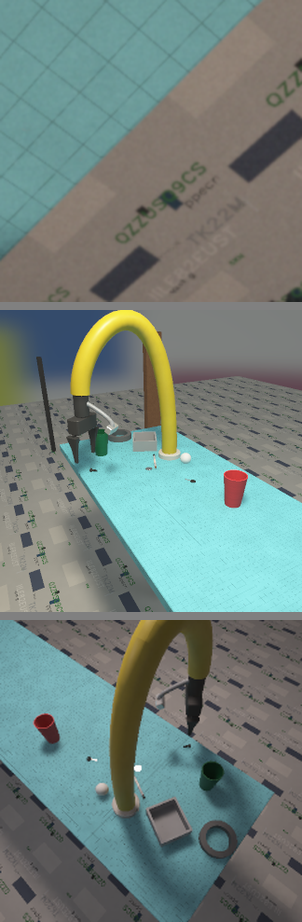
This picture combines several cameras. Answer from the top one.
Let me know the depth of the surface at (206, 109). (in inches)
44.2 in
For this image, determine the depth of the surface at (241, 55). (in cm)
108.4 cm
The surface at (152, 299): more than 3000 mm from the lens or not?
no
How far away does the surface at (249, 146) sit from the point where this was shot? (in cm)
117.8 cm
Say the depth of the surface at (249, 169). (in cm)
120.2 cm
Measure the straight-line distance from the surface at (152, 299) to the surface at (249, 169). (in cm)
35.6 cm
